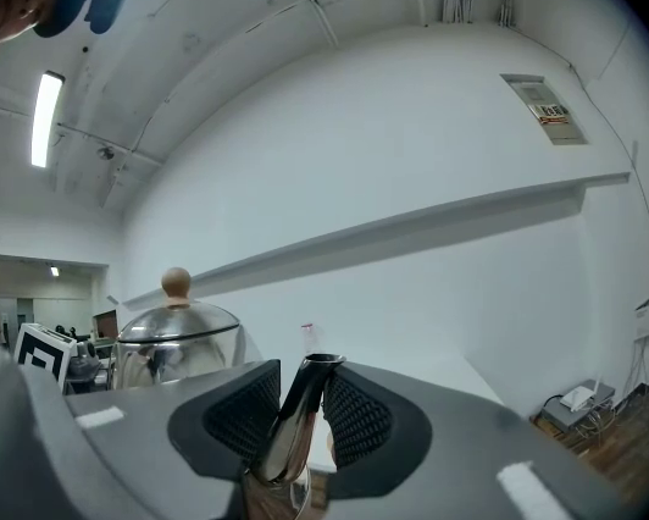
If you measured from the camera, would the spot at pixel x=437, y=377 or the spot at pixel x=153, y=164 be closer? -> spot at pixel x=437, y=377
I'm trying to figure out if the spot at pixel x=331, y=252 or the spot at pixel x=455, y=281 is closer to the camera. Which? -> spot at pixel x=455, y=281
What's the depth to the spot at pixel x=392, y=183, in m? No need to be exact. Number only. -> 0.73
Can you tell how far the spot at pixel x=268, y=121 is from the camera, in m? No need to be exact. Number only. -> 1.04
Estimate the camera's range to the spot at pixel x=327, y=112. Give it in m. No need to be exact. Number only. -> 0.89
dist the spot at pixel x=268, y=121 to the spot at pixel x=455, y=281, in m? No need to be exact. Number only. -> 1.41
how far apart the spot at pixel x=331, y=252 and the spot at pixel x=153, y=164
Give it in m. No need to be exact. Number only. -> 2.57
